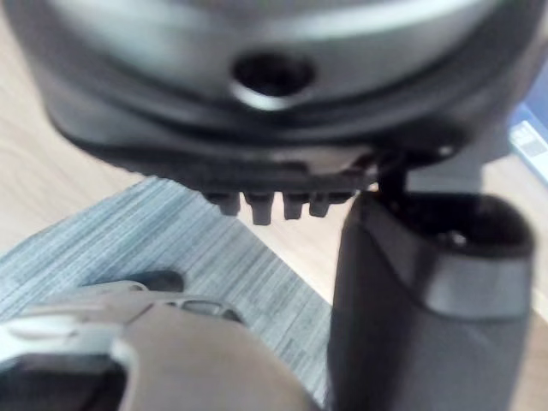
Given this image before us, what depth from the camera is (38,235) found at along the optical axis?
0.464 meters

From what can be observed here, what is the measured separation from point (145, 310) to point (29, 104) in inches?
10.95

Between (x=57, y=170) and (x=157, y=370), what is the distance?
413 mm

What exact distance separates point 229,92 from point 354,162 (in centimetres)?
3.0

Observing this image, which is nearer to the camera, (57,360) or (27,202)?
(57,360)

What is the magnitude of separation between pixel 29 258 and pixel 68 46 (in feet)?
1.981

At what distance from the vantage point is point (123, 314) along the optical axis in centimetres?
9.9

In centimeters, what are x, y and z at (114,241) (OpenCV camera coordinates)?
(-34.0, 4.1, 50.5)

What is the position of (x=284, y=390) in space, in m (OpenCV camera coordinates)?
(0.000, 0.045, 0.067)

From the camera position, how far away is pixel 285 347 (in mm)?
566

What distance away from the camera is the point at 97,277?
48.4cm

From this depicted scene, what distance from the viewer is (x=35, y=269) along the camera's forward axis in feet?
1.497

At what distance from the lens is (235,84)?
0.152 feet

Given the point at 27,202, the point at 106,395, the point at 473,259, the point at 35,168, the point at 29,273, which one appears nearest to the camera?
the point at 473,259

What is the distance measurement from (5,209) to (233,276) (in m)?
0.376

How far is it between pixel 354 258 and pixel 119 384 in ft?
0.229

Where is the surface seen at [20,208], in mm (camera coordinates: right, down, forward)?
(-383, -19, 360)

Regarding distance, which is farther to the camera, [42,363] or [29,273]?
[29,273]

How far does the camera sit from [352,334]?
0.063 m

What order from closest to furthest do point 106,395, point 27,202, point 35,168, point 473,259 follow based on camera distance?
point 473,259, point 106,395, point 35,168, point 27,202

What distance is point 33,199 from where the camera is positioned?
366 millimetres

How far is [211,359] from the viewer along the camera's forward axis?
0.229 ft

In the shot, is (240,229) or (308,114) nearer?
(308,114)
